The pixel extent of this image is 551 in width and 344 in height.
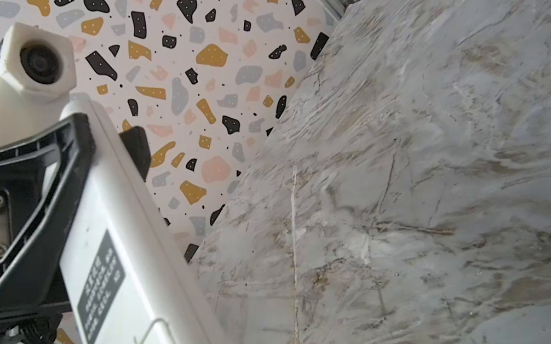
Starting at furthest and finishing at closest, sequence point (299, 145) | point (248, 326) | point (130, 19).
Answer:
point (130, 19), point (299, 145), point (248, 326)

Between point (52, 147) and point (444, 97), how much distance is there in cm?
39.7

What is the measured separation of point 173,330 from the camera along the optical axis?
83 mm

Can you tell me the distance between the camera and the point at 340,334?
338mm

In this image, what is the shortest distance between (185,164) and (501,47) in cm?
52.1

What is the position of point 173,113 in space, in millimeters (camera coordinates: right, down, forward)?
(-203, -106, 710)

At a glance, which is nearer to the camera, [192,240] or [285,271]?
[285,271]

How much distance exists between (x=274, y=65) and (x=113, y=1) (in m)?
0.329

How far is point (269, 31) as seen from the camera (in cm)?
78.2

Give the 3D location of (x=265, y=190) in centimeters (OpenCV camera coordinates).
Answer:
(-2.1, 3.0, 60.6)

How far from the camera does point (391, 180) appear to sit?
1.337 ft

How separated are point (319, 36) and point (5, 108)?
2.403ft

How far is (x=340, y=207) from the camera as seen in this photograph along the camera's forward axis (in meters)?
0.443

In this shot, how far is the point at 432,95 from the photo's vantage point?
43.9 centimetres

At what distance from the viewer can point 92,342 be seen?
10.9 cm

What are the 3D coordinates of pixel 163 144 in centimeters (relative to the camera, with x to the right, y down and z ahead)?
(-22.3, -4.9, 70.5)

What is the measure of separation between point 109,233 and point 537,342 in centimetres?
25.6

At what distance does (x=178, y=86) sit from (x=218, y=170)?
0.175m

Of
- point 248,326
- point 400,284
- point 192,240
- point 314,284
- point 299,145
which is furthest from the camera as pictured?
point 192,240

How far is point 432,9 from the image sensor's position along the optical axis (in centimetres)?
54.3

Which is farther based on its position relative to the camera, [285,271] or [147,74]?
[147,74]

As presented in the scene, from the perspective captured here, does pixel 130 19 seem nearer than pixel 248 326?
No

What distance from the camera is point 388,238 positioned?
14.39 inches
